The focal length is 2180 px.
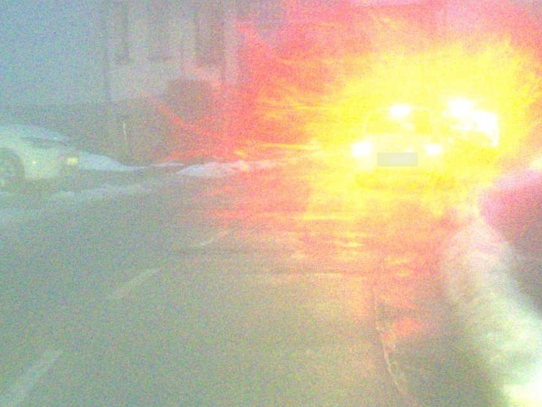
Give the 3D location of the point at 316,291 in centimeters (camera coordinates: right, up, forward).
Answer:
(36, -70, 1751)

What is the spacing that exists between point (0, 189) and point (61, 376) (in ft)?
68.9

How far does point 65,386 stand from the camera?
1168cm

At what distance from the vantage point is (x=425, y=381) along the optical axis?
40.3 ft

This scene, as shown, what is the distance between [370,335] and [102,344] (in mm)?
1829

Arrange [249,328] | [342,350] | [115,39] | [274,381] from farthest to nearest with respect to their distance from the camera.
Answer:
[115,39] > [249,328] > [342,350] > [274,381]

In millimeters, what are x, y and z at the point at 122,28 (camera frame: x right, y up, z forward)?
(-3162, 3693, 46314)

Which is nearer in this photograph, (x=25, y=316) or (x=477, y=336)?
(x=477, y=336)

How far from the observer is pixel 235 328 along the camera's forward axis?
14845mm

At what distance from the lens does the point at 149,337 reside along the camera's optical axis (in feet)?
46.0

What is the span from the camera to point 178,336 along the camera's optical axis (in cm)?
1414

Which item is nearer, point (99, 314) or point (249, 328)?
point (249, 328)

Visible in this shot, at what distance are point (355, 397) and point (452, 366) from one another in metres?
1.67

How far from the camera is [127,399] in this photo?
11271 millimetres

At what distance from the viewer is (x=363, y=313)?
16.1m

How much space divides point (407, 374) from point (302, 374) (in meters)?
0.64

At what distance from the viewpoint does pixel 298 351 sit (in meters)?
13.7

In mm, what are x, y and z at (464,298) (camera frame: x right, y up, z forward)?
(1463, -716, 16688)

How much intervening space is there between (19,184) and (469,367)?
22.4 metres

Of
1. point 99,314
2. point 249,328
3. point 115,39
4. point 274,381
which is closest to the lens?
point 274,381

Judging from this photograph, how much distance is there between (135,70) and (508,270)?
3025 centimetres

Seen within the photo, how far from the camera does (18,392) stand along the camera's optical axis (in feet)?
37.7
